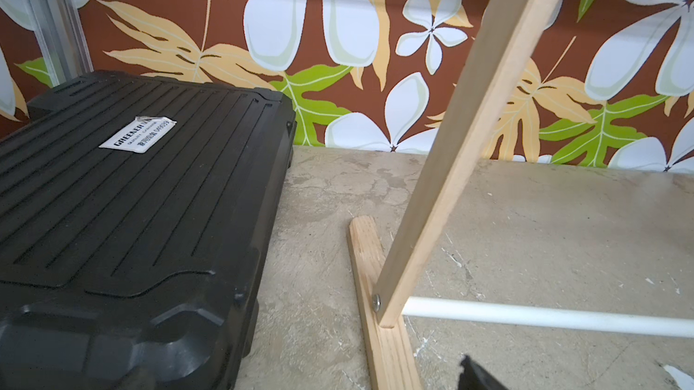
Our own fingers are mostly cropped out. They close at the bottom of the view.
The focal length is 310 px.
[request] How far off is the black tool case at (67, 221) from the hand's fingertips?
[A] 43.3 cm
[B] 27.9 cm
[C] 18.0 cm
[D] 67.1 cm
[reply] [C] 18.0 cm
